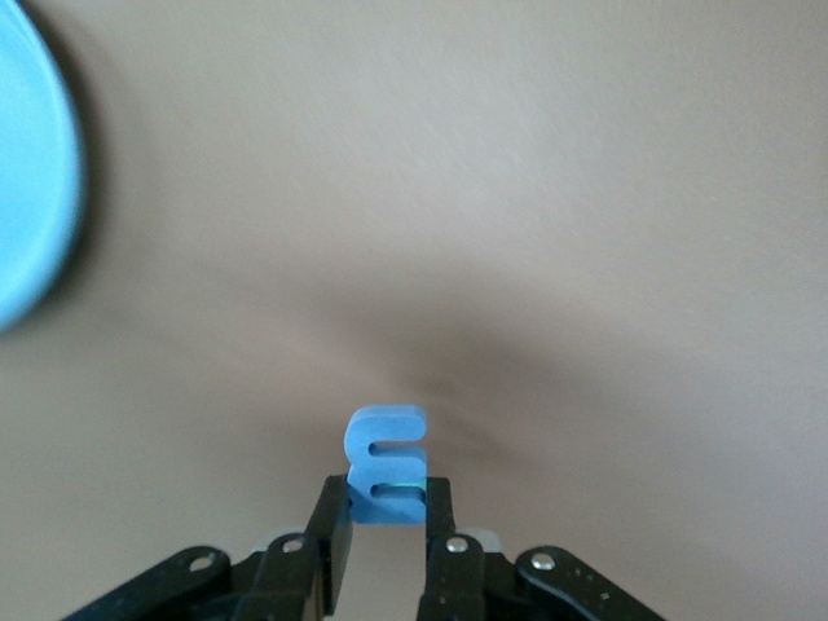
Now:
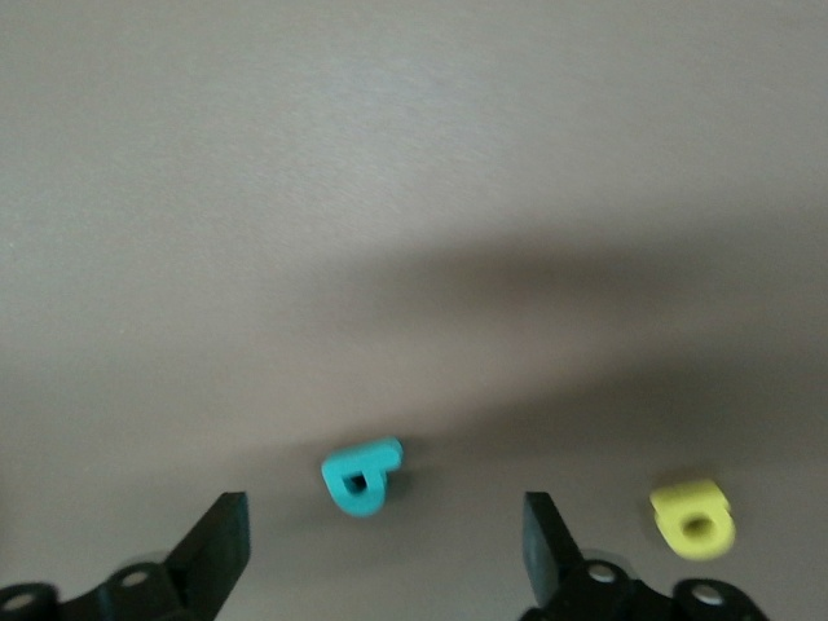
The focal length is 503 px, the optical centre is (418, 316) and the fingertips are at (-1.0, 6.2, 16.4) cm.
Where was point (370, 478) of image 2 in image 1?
[396, 448]
